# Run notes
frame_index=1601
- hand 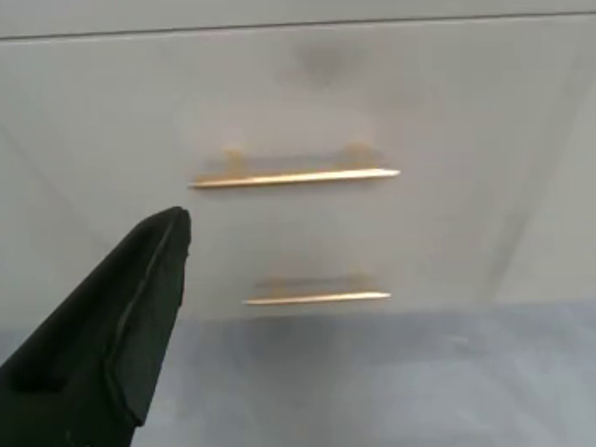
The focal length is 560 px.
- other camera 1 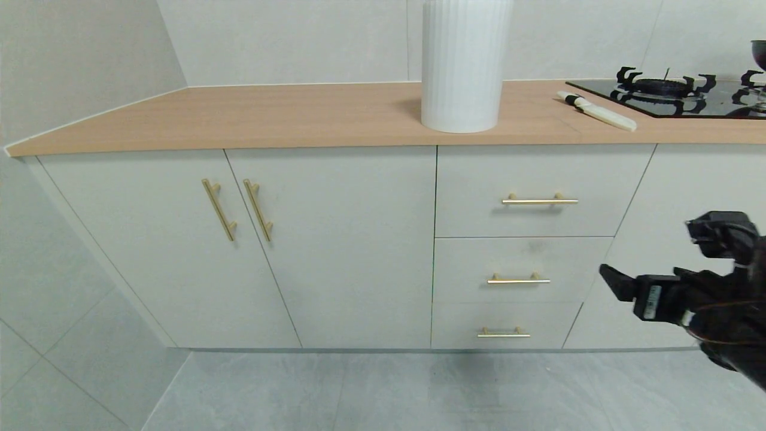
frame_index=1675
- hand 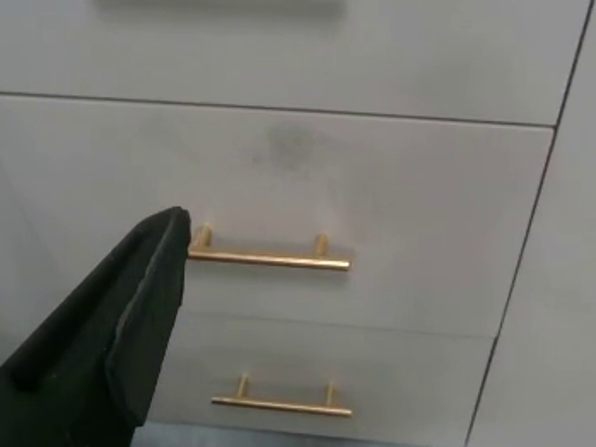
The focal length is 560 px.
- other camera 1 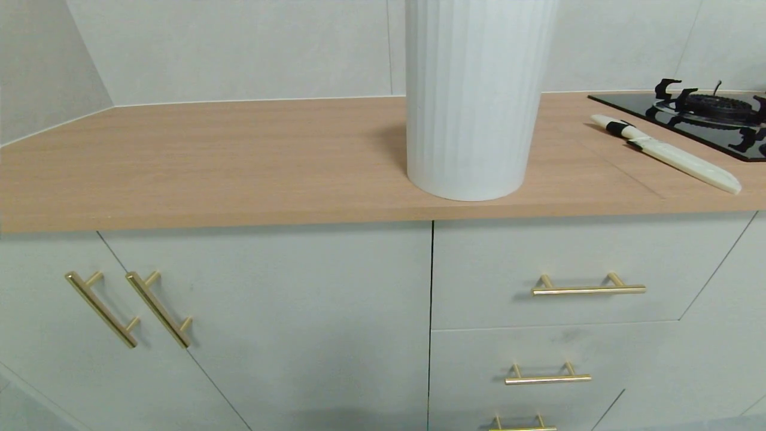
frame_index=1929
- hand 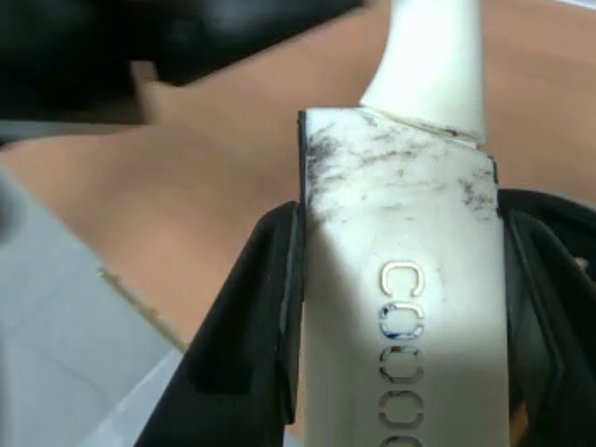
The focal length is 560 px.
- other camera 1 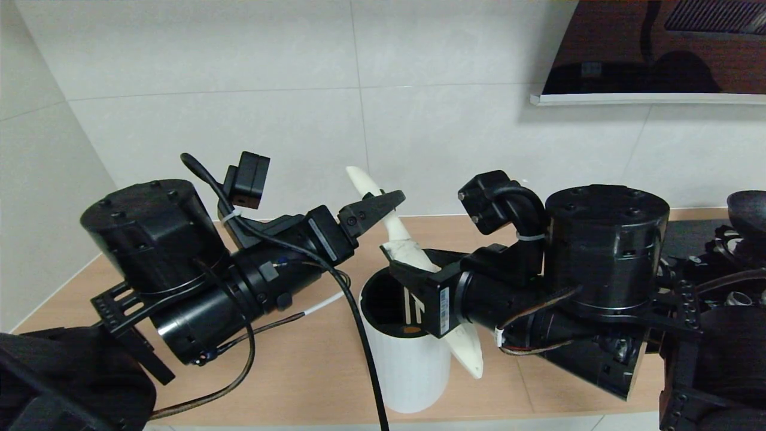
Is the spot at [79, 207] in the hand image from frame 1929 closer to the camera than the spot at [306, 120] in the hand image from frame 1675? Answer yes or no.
no

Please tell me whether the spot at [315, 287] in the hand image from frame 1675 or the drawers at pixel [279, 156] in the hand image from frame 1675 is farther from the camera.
the spot at [315, 287] in the hand image from frame 1675

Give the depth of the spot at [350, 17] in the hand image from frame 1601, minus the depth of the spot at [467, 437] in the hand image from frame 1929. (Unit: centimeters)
25.0cm

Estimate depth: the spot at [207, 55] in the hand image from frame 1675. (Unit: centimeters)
approximately 36.4cm

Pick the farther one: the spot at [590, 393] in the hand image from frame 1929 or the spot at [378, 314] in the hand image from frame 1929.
the spot at [378, 314] in the hand image from frame 1929

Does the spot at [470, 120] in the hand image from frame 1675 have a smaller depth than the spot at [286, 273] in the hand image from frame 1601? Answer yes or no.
yes

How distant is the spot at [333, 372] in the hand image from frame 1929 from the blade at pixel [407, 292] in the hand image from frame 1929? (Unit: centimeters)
approximately 2.3cm

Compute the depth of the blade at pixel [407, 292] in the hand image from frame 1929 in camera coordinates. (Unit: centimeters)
approximately 11.5cm

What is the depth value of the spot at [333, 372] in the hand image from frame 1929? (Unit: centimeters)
approximately 11.5cm

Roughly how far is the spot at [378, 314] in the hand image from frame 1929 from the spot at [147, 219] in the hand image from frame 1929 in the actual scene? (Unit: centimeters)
approximately 57.0cm

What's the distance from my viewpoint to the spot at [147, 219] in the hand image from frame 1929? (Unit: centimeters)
approximately 65.4cm

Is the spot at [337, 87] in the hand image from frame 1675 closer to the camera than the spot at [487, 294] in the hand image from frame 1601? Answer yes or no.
yes

